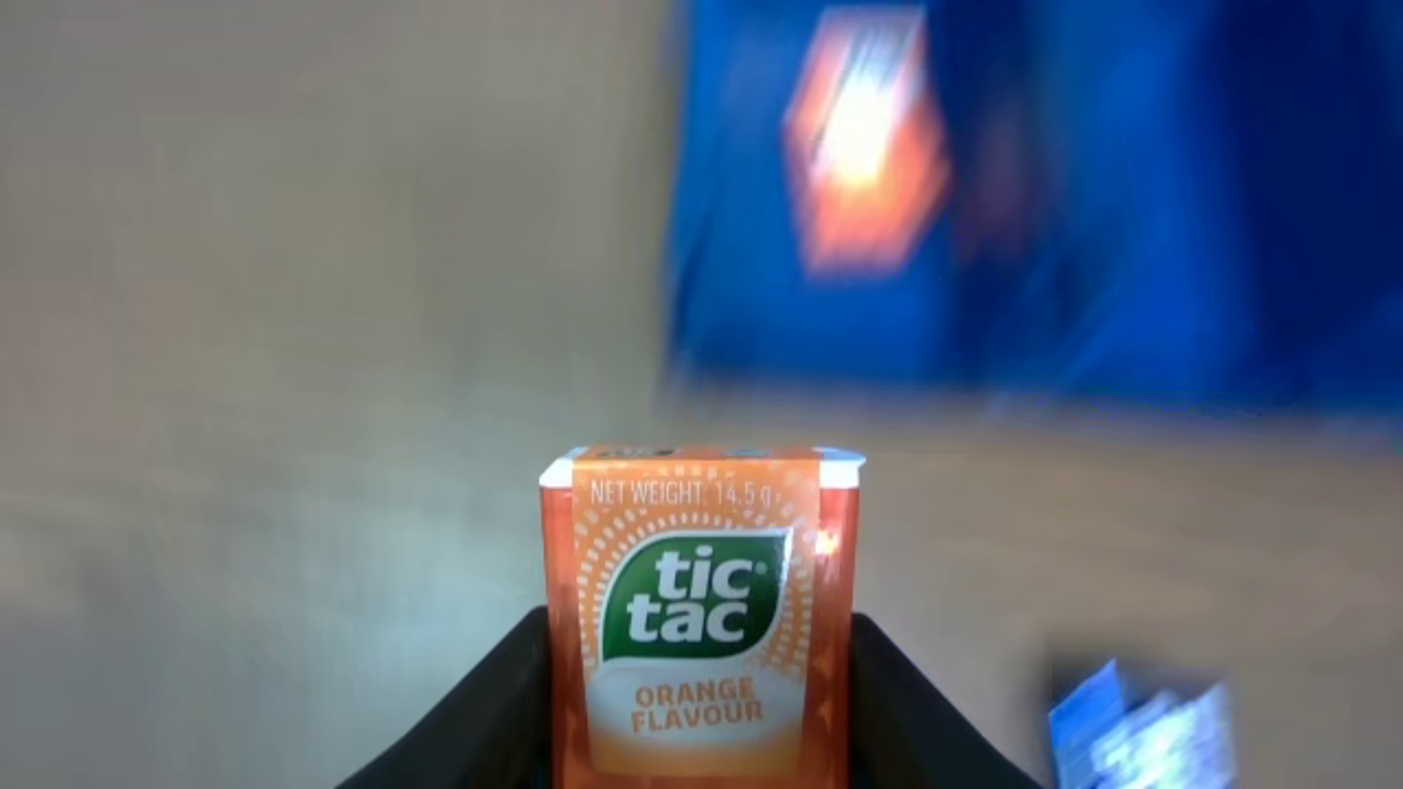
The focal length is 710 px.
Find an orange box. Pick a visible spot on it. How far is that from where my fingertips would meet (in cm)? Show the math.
Where the fingertips would meet: pixel (688, 659), depth ≈ 9.6 cm
Orange box: pixel (698, 535), depth ≈ 7.4 cm
Ahead = object depth − fingertip depth = 7.4 − 9.6 = -2.2 cm
Right of the fingertips ≈ 0.1 cm
Down from the fingertips ≈ -2.1 cm
Straight-line distance = √(ahead² + right² + down²) = √((-2.2)² + 0.1² + (-2.1)²) = 3.0 cm
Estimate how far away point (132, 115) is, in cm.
23.3
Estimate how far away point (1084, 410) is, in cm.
23.0
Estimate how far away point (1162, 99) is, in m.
0.235
